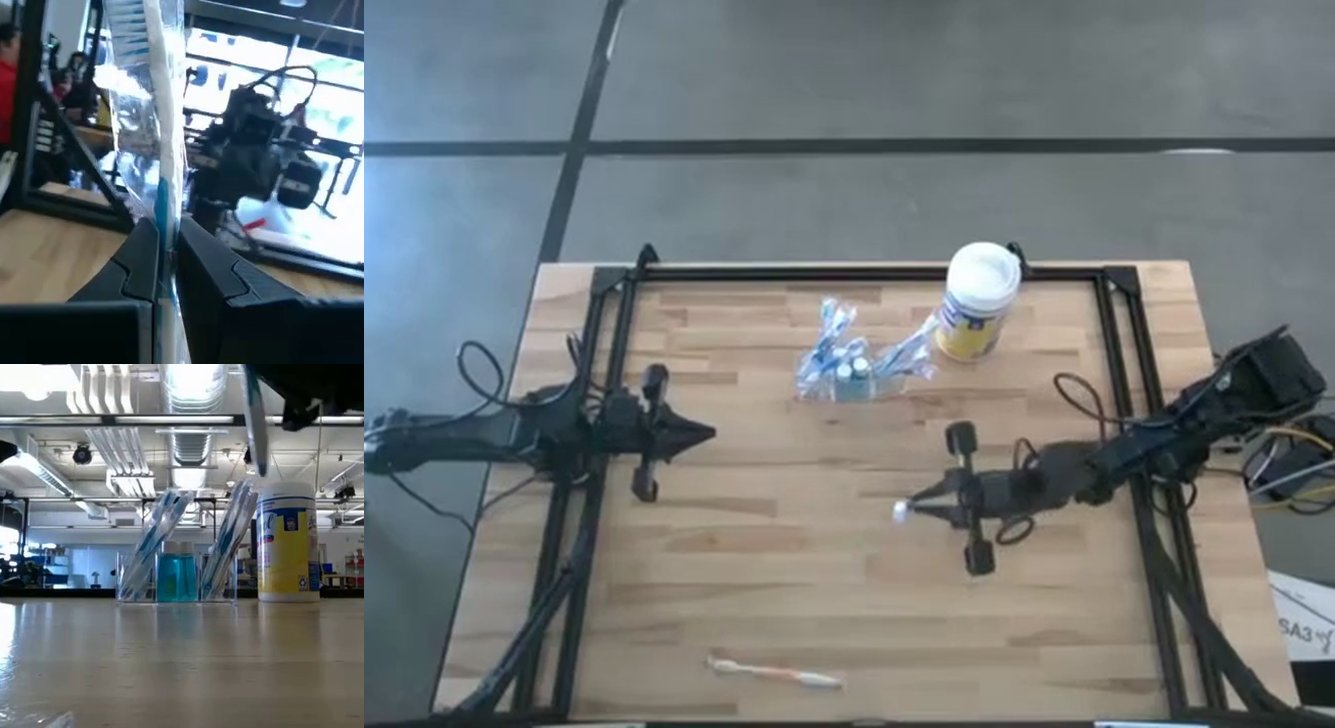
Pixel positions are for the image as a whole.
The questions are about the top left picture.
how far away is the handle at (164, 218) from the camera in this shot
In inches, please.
Estimated at 3.7 inches.
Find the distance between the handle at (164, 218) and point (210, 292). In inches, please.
About 1.2 inches.
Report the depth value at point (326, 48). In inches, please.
Close to 166.0 inches.
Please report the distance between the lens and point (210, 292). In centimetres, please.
Its depth is about 6.6 centimetres.
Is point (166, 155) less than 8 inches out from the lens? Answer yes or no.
Yes
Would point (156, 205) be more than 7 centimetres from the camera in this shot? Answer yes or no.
Yes
